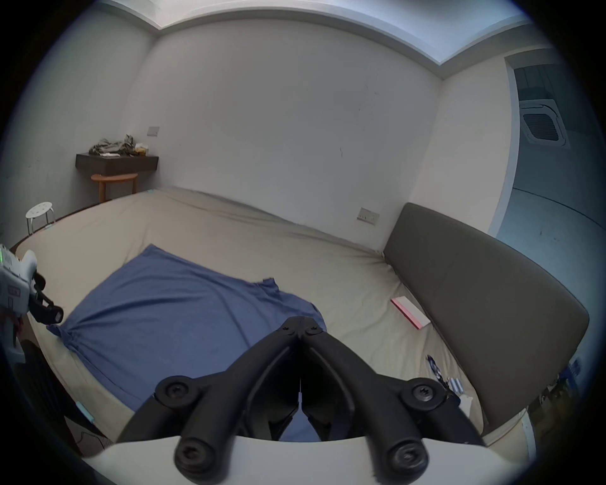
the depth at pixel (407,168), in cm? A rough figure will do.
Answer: Roughly 124 cm.
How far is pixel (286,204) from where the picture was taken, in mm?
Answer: Roughly 1396 mm.
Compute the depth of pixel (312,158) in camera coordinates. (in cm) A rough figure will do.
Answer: Roughly 126 cm.
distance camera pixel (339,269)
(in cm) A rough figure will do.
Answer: Roughly 94 cm.
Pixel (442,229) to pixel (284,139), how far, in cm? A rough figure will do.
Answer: Roughly 123 cm.
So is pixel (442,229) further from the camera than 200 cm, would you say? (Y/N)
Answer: N.
